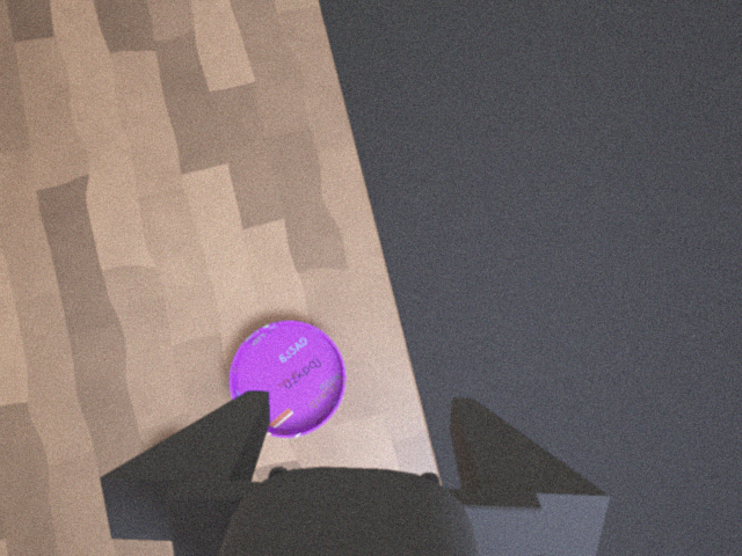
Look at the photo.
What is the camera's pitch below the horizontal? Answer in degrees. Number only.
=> 83
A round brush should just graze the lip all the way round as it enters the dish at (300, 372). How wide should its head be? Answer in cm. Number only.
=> 10
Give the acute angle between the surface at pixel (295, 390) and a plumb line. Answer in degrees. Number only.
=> 90
